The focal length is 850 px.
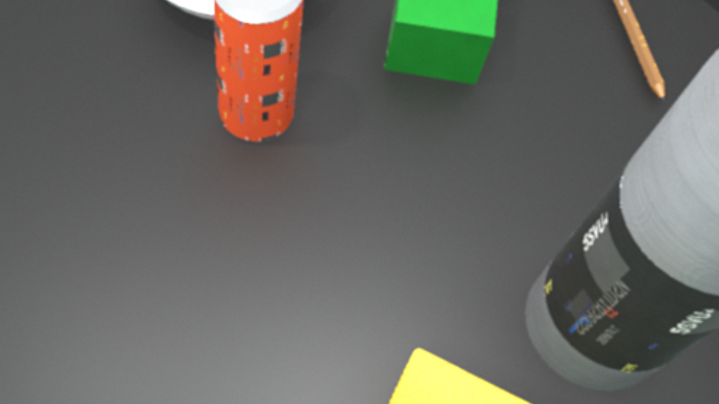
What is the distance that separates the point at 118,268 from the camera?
536 millimetres

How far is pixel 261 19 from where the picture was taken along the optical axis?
478 mm

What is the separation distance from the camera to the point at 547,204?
0.597 m

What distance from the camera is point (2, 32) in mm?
613

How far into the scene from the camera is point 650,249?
403 mm

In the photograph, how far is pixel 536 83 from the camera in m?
0.644

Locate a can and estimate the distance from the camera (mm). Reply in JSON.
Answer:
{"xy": [257, 43], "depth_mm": 494}

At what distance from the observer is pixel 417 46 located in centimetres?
60.7

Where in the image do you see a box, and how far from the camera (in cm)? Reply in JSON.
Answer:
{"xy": [443, 20], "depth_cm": 59.1}
